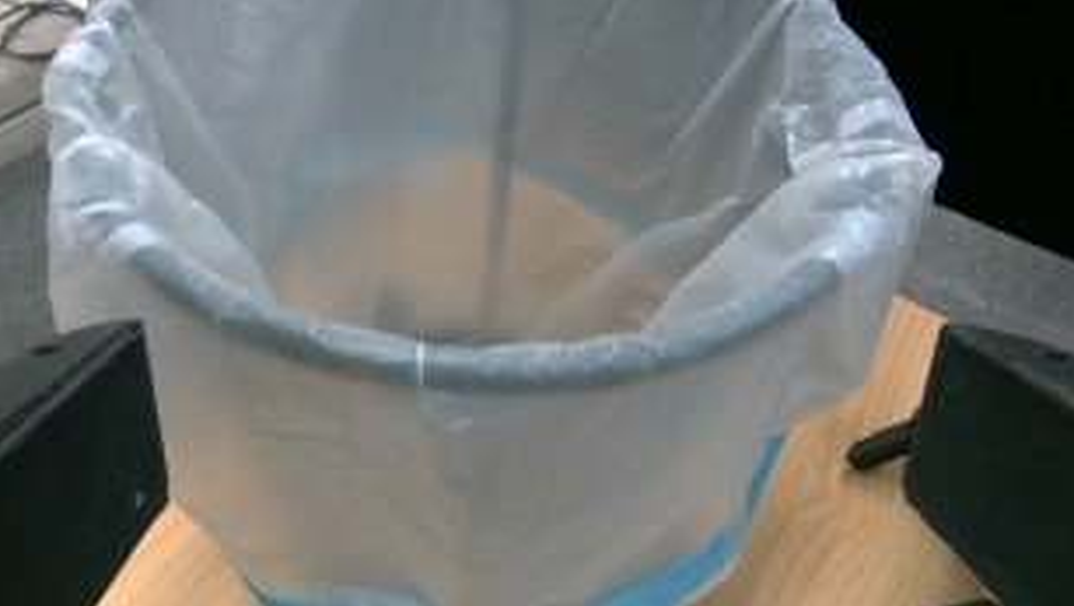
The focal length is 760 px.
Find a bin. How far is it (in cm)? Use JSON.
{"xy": [495, 187], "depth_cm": 38.9}
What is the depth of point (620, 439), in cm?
17.4
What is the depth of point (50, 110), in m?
0.198
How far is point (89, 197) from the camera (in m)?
0.175
